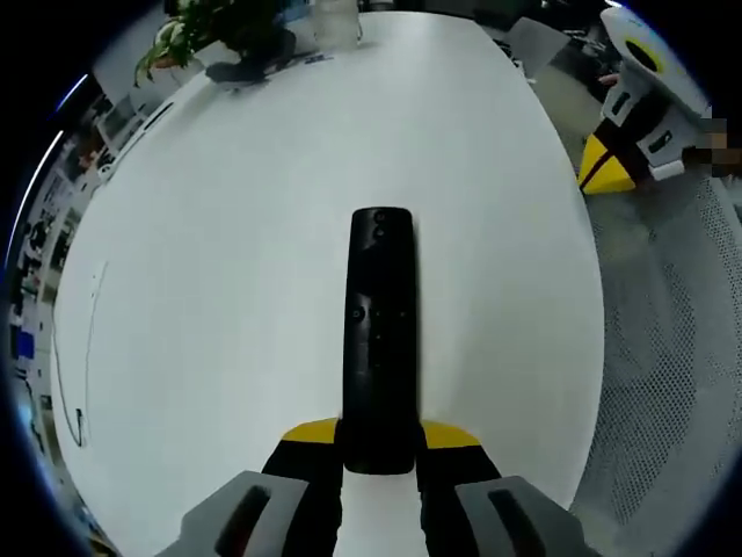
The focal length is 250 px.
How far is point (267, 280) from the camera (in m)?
0.152
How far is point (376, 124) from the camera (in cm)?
19.3
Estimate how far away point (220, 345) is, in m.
0.141
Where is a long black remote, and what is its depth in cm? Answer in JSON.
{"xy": [379, 422], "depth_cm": 10.4}
